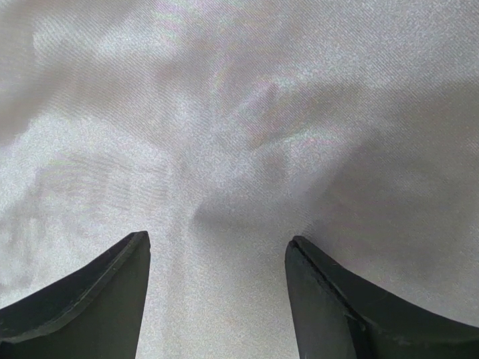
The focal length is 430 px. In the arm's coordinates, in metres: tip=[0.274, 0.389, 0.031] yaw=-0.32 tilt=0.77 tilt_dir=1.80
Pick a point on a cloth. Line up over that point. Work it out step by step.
Cloth: at (384, 105)
Where the gripper would land: (235, 230)
Gap right in the picture ≈ 0.050 m
Gap up in the picture ≈ 0.047 m
Picture right, in the arm's axes = (cos(yaw), sin(yaw)) = (cos(-0.32), sin(-0.32)) = (0.949, -0.315)
Picture up, in the arm's axes = (-sin(yaw), cos(yaw)) = (0.315, 0.949)
Move = gap right * picture right + gap up * picture up = 0.050 * (0.949, -0.315) + 0.047 * (0.315, 0.949) = (0.062, 0.029) m
Target = tip + move = (0.274, 0.389) + (0.062, 0.029) = (0.336, 0.418) m
Distance to move = sqrt(0.062^2 + 0.029^2) = 0.068 m
Lined up already (within 0.02 m)? 0.068 >= 0.02, so no
